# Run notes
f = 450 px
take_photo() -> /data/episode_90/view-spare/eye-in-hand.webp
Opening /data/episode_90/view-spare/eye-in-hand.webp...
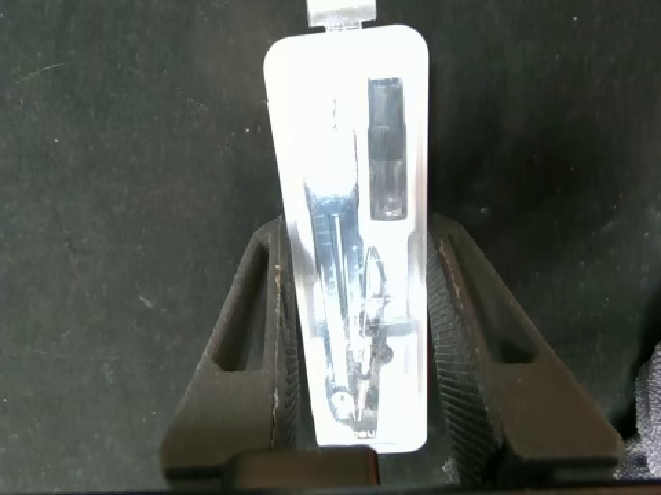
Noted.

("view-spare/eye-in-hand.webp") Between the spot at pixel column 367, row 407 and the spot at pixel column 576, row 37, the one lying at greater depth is the spot at pixel column 367, row 407.
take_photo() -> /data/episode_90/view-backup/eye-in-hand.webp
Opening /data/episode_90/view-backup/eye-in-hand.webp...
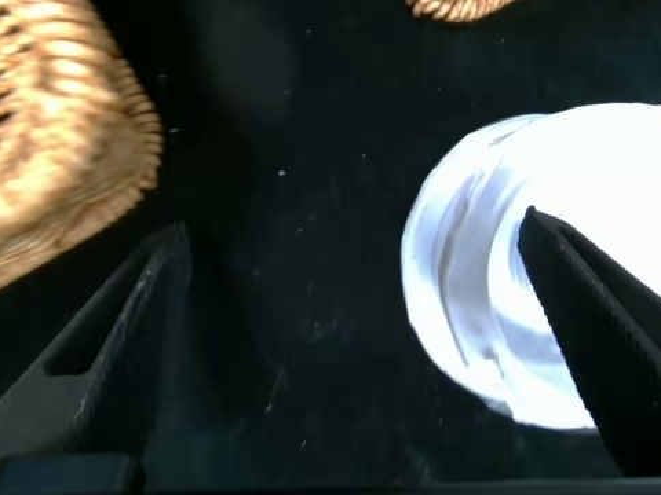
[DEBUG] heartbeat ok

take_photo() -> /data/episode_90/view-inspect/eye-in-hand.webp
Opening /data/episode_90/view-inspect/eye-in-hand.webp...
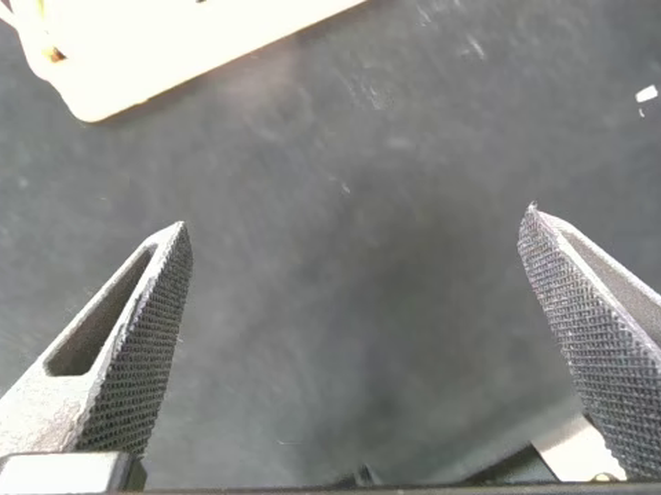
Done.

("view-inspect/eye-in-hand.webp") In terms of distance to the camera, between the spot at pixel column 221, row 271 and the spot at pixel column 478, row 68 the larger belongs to the spot at pixel column 478, row 68.
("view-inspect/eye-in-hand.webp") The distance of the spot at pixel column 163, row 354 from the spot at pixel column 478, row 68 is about 45 centimetres.
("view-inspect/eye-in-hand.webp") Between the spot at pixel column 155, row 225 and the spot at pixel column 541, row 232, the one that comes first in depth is the spot at pixel column 541, row 232.
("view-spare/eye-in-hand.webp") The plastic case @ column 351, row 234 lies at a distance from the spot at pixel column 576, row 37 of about 7 centimetres.
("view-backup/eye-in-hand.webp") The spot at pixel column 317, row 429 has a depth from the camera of 14 centimetres.
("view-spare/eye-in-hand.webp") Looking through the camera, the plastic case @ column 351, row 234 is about 11 centimetres away.
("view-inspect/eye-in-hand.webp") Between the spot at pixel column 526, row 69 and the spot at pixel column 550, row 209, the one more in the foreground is the spot at pixel column 550, row 209.
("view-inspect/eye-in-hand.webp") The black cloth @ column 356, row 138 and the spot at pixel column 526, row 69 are 19 centimetres apart.
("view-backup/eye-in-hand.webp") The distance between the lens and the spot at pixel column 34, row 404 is 7 centimetres.
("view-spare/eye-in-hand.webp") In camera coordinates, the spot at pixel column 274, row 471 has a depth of 6 centimetres.
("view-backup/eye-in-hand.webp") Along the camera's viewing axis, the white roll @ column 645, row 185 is 13 centimetres out.
